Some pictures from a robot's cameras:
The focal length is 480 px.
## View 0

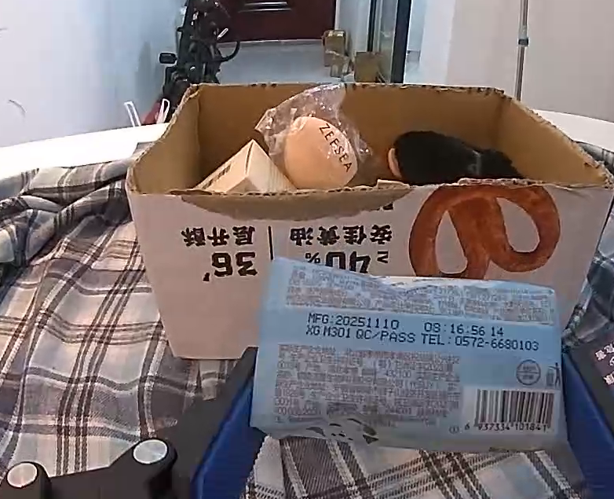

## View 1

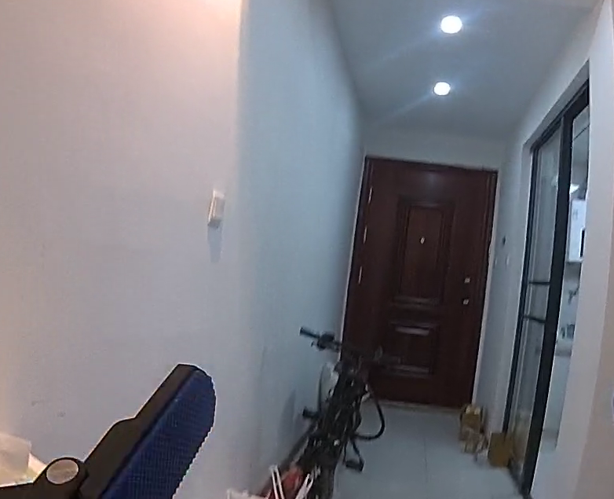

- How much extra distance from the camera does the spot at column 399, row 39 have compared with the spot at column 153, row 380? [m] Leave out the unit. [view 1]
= 1.36
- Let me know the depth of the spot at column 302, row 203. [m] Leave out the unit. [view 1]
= 2.42
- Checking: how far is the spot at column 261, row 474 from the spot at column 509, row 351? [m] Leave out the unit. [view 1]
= 1.96
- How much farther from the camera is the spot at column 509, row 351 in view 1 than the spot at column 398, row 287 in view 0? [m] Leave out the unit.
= 3.00
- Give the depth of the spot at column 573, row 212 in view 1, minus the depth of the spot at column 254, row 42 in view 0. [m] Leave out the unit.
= -1.63
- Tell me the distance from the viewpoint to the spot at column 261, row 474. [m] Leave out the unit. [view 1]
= 2.08
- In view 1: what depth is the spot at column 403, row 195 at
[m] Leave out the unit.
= 4.22
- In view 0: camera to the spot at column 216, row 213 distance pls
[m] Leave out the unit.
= 0.19
